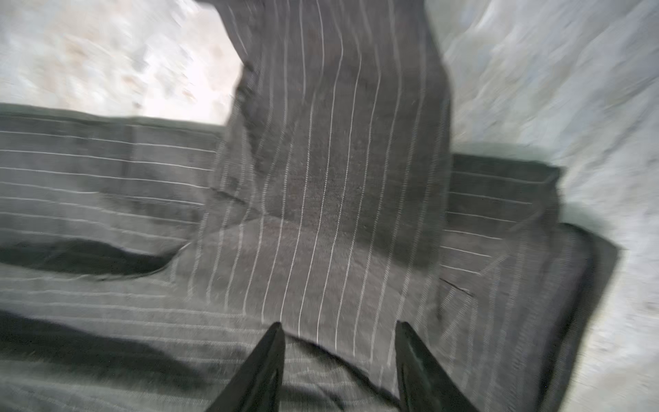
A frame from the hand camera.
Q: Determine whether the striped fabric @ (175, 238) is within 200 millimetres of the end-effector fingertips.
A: Yes.
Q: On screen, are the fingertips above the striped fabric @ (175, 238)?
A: No.
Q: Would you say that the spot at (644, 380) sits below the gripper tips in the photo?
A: Yes.
